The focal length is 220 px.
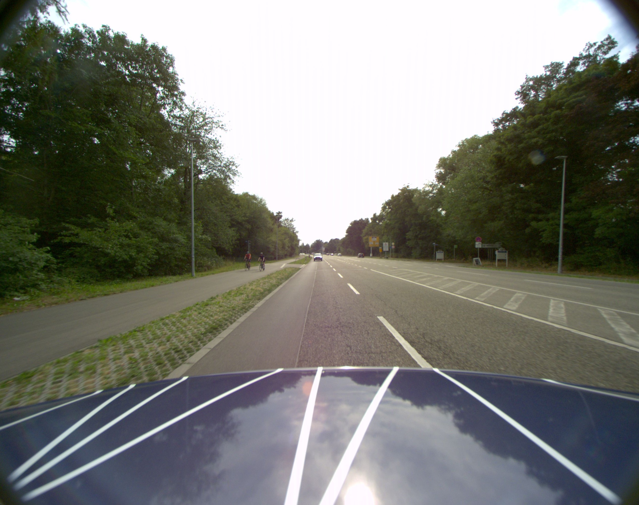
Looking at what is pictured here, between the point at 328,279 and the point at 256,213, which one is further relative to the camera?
the point at 256,213

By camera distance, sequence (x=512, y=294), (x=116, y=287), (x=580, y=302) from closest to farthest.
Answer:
(x=580, y=302), (x=512, y=294), (x=116, y=287)

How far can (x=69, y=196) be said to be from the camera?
13.2 m

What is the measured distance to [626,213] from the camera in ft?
44.2

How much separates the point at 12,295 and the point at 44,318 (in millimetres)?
2930

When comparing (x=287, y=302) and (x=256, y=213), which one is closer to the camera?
(x=287, y=302)

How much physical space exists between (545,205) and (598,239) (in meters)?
4.55

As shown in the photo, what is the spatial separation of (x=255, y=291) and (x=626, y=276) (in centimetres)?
2278

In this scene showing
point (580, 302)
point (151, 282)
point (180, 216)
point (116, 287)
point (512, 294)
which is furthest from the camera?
point (180, 216)

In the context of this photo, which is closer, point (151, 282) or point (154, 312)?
point (154, 312)

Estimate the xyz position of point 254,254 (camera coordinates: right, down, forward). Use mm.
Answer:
(-11581, -104, 39360)

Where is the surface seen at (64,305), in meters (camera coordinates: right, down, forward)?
(-7.95, 1.56, 6.96)

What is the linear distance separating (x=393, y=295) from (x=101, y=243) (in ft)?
43.2

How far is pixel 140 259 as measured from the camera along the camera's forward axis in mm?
11040

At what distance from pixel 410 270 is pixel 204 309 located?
56.8 feet

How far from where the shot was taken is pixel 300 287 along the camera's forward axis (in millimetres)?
11229

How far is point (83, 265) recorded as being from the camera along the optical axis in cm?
1027

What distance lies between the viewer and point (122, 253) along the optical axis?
10798 mm

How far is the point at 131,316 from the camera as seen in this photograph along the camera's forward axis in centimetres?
601

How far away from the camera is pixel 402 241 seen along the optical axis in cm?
5764

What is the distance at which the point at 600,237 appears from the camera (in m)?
14.4

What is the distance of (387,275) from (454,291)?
7.11 metres

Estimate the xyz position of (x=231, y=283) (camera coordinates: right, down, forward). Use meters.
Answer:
(-5.02, 1.60, 12.64)
